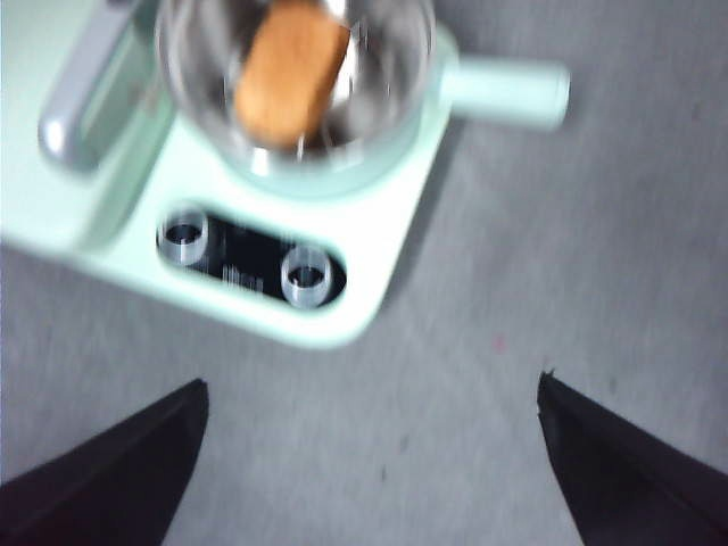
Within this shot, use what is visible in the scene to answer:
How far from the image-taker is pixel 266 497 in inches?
15.09

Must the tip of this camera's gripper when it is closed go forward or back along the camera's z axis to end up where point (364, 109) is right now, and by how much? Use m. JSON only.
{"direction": "forward", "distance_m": 0.192}

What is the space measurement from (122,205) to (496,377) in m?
0.299

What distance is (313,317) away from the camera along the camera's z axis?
0.349m

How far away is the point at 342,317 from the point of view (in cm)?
35.0

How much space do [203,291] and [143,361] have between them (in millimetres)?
93

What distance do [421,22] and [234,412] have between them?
300 millimetres

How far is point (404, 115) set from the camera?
0.914 feet

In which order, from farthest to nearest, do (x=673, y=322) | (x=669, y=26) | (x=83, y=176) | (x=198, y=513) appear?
(x=669, y=26) > (x=673, y=322) > (x=198, y=513) > (x=83, y=176)

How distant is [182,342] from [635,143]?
0.402 m

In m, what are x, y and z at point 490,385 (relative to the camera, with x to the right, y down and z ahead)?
(0.091, 0.088, 0.398)

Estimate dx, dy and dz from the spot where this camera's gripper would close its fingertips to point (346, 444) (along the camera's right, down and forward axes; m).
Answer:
(-0.021, 0.102, 0.267)

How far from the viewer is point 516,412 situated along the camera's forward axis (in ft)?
1.297

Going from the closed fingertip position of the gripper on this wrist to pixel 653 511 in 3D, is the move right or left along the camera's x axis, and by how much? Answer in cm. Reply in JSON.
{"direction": "right", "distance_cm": 4.3}

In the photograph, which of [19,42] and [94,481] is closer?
[94,481]

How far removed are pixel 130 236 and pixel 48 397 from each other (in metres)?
0.148

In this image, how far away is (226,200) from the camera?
0.362 metres

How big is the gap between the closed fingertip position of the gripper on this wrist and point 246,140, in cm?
20.6

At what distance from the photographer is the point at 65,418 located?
390 millimetres

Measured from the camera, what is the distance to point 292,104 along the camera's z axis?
295 mm

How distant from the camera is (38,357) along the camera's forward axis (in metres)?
0.397

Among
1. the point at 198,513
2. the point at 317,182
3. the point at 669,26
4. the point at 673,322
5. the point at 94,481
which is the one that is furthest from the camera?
the point at 669,26

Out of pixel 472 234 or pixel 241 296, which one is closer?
pixel 241 296

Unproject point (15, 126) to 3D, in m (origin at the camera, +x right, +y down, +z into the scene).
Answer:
(-0.232, -0.094, 0.333)

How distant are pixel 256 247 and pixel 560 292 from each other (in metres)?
0.239

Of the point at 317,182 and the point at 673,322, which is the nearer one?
the point at 317,182

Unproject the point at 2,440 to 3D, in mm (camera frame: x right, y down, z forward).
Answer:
(-280, 128, 387)
